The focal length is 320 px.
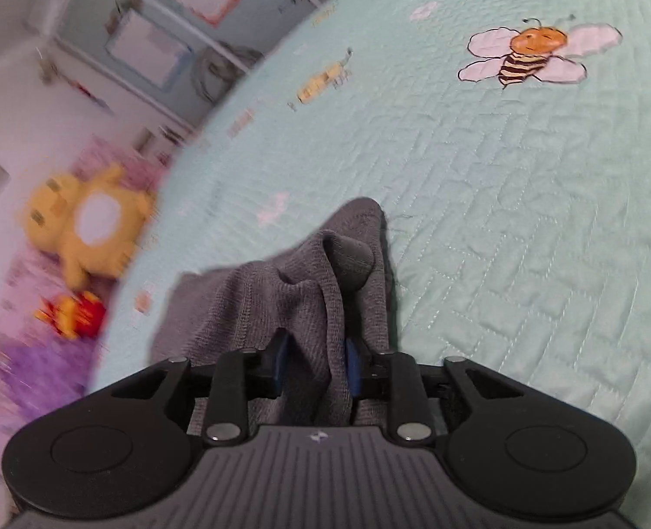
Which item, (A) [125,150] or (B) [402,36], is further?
(A) [125,150]

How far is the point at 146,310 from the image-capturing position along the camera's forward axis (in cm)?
53.1

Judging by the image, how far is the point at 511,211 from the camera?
148 mm

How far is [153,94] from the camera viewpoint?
1904 mm

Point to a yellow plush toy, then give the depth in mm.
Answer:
[85,225], 996 mm

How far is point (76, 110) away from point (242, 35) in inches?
46.87

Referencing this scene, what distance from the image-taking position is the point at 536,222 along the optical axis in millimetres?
134

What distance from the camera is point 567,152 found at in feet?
0.435

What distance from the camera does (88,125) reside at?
150.8 cm

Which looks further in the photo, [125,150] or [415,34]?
[125,150]

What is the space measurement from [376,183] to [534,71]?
0.157m

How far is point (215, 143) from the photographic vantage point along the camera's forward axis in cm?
77.5

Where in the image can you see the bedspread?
(515, 195)

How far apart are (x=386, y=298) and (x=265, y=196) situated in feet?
0.827

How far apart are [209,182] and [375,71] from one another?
399 mm

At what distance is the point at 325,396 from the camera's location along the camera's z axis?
0.123 m

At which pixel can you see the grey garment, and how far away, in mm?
(276, 299), 136 mm

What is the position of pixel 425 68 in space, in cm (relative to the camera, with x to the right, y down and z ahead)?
(10.0, -19.3, 26.6)

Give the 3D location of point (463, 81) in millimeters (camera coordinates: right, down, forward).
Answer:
(115, -151, 220)

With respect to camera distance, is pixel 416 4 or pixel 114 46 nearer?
pixel 416 4
